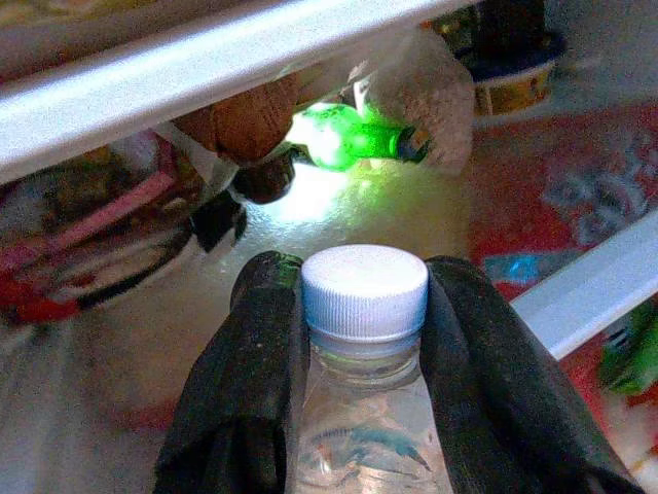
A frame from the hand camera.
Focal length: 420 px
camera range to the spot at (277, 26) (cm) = 9.5
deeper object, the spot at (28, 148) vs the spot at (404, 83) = spot at (404, 83)
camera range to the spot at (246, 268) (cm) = 9.2
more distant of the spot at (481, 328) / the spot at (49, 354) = spot at (49, 354)
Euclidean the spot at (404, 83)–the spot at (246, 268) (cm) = 29.5
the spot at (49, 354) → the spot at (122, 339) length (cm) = 4.9
